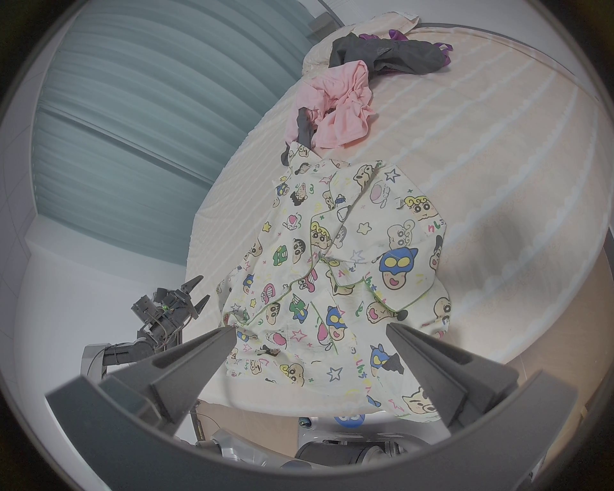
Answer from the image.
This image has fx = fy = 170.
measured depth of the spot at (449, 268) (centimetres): 15.9
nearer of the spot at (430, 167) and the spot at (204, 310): spot at (430, 167)
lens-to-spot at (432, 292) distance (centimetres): 16.5
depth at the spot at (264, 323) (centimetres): 33.3
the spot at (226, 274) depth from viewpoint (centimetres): 53.3
